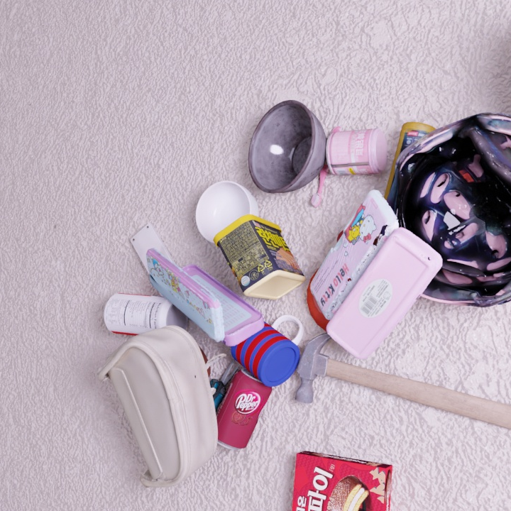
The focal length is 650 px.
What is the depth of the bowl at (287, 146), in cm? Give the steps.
Edge pixels: (287, 100), (287, 192)
True size across the line of sight ≈ 14.3 cm
Size in the image = 192 - 100 = 92 px
Distance = focal length · true size / size in the image = 650 · 14.3 / 92 = 101.0 cm
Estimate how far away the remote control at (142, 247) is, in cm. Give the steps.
Edge pixels: (150, 224), (170, 261)
True size across the line of sight ≈ 7.5 cm
Size in the image = √((170 - 150)² + (261 - 224)²) = 42 px
Distance = focal length · true size / size in the image = 650 · 7.5 / 42 = 116.1 cm
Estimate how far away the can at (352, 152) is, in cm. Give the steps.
Edge pixels: (325, 151), (387, 151)
True size across the line of sight ≈ 9.3 cm
Size in the image = 387 - 325 = 62 px
Distance = focal length · true size / size in the image = 650 · 9.3 / 62 = 97.5 cm
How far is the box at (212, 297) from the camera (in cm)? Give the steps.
Edge pixels: (146, 251), (253, 334)
True size across the line of sight ≈ 20.7 cm
Size in the image = √((253 - 146)² + (334 - 251)²) = 135 px
Distance = focal length · true size / size in the image = 650 · 20.7 / 135 = 99.7 cm
